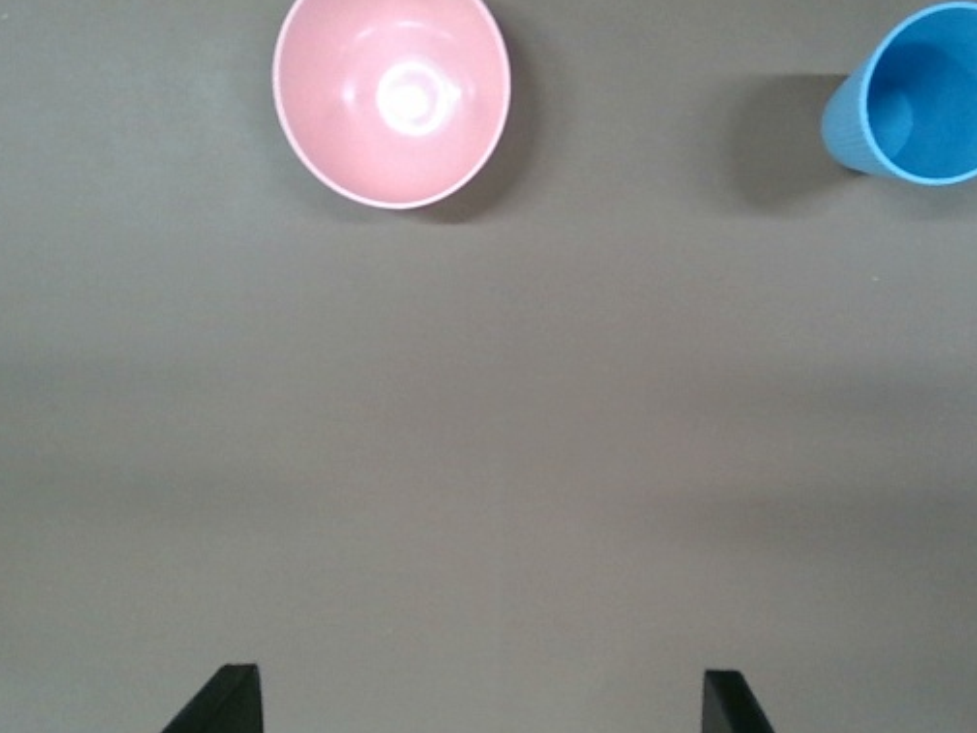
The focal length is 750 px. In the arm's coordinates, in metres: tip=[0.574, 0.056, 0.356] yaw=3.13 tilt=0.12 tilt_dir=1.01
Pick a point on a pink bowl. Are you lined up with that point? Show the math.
Pink bowl: at (389, 70)
Where the gripper would land: (551, 386)
Offset right in the image ~ -0.100 m
Offset up in the image ~ 0.203 m
Image right, in the arm's axes = (cos(yaw), sin(yaw)) = (cos(3.13), sin(3.13)) = (-1.000, 0.012)
Image up, in the arm's axes = (-sin(yaw), cos(yaw)) = (-0.012, -1.000)
Move = offset right * image right + offset up * image up = -0.100 * (-1.000, 0.012) + 0.203 * (-0.012, -1.000) = (0.098, -0.204) m
New position = tip + move = (0.574, 0.056) + (0.098, -0.204) = (0.672, -0.148) m
Length of the move = sqrt(0.098**2 + (-0.204)**2) = 0.226 m
Lined up (within 0.02 m)? 0.226 >= 0.02, so no
